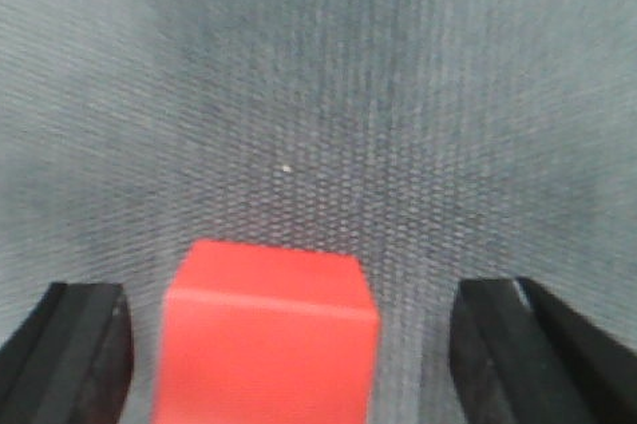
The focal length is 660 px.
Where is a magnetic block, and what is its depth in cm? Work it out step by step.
Location: (270, 329)
Opposite edges: (160, 361), (371, 384)
Span in the image = √((371 − 160)² + (384 − 361)²) = 212 px
Real span ≈ 3.1 cm
Distance from the camera = focal length × real span / span in the image = 660 × 3.1 / 212 = 9.7 cm
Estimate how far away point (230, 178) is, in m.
0.121
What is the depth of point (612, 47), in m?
0.120
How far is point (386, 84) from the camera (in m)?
0.120
